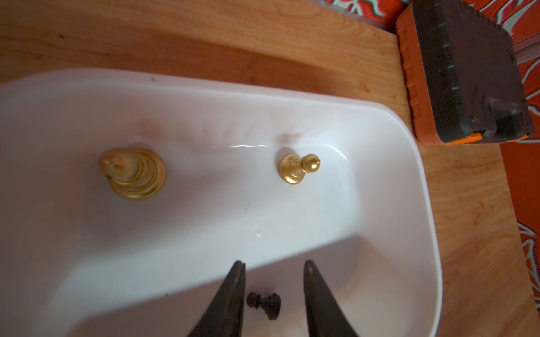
How much higher or lower than the tool line is the small black pawn at (265,306), as seen by the wrist camera? A rough figure will do.
Down 61mm

how far do I still have to push forward to be even with the small black pawn at (265,306)
A rough figure will do.
16mm

